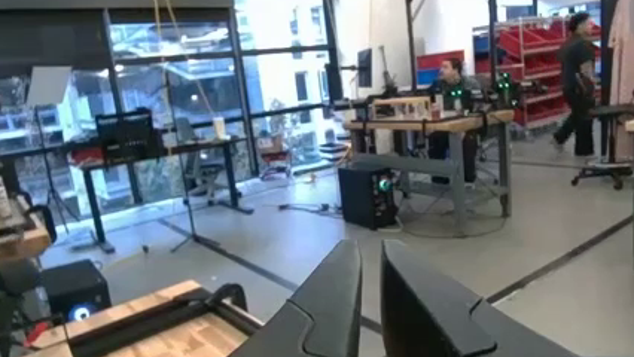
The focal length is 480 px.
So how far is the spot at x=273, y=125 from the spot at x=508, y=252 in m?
That's roughly 2.76m.
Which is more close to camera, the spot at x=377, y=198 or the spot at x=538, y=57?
It looks like the spot at x=377, y=198 is nearer.
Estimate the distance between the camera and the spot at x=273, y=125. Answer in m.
Its depth is about 4.85m.
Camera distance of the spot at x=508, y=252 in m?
About 2.77m.
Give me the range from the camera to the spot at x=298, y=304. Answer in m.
Looks like 0.07m.
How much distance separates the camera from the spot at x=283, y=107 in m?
4.89m from the camera.
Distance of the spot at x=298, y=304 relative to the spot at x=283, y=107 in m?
4.88m or so.
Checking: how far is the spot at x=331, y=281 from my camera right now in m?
Its depth is about 0.08m.
